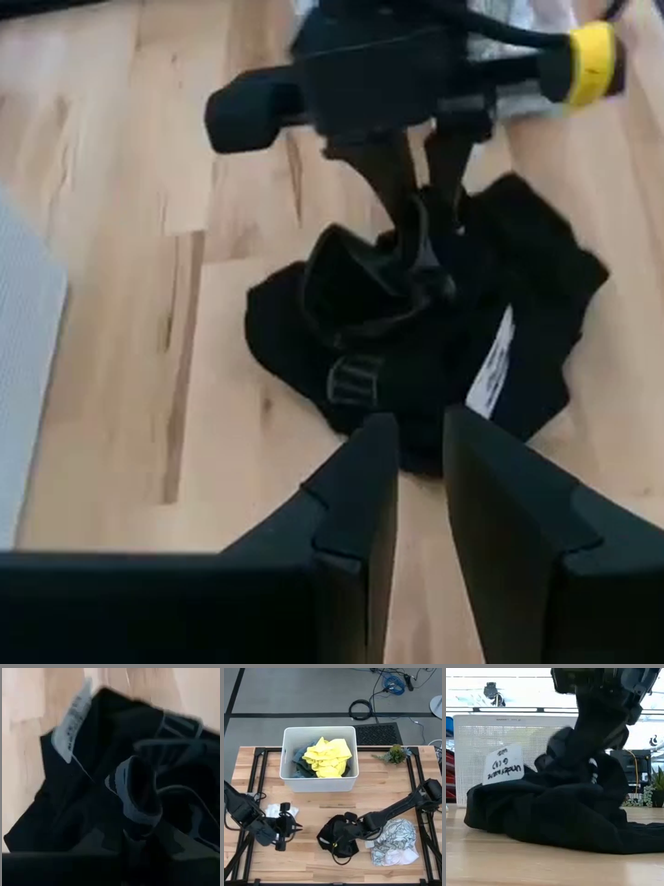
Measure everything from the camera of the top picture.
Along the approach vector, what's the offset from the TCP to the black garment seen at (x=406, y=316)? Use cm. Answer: Approx. 20.6cm.
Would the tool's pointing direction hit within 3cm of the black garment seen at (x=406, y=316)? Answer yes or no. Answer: No.
